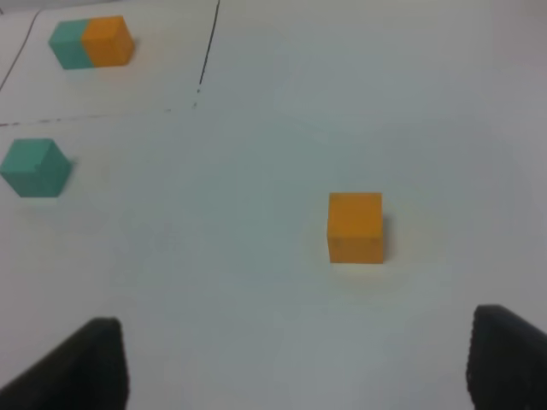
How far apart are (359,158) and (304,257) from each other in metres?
0.11

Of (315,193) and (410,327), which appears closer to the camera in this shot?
(410,327)

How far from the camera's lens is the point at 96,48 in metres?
0.59

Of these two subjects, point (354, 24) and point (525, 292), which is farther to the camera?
point (354, 24)

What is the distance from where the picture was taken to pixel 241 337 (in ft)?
1.23

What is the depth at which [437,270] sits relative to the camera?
386 millimetres

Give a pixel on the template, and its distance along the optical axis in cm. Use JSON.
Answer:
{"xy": [90, 43], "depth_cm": 58.6}

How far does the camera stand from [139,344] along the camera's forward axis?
1.251 feet

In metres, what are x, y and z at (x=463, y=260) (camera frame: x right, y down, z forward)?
(0.139, 0.041, 0.388)

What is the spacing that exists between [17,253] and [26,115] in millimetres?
189

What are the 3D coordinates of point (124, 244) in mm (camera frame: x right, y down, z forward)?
(-128, 33, 441)

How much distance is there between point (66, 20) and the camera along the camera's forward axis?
26.99 inches

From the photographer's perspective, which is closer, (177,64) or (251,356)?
(251,356)

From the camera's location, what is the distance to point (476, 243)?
1.297ft

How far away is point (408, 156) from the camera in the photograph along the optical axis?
459 millimetres

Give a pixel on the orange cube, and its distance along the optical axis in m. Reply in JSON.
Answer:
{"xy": [356, 225], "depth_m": 0.378}

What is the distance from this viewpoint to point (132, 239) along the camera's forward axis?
1.455 ft

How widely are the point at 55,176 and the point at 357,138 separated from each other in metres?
0.28

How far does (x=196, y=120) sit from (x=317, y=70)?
0.14m

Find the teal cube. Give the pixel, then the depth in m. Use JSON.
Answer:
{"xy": [34, 167], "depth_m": 0.466}
